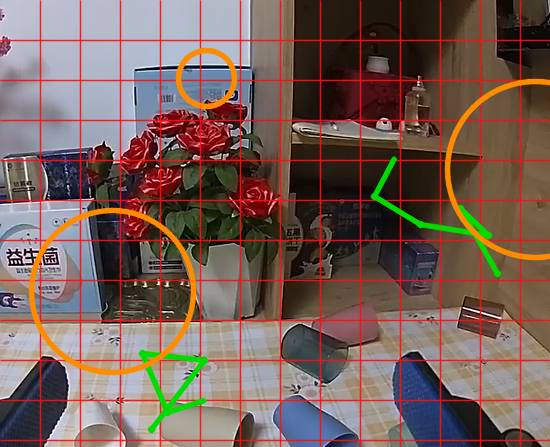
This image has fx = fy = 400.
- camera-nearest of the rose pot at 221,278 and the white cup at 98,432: white cup
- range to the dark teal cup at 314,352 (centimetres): 60.1
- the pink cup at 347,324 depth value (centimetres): 68.1
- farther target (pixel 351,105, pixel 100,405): pixel 351,105
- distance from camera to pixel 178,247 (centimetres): 68.3
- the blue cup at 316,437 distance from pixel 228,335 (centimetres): 32.9
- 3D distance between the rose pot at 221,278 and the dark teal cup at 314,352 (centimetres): 23.4
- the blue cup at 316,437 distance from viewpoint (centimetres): 41.8
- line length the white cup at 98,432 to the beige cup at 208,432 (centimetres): 14.0
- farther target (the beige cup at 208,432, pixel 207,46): pixel 207,46
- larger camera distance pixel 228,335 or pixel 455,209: pixel 455,209
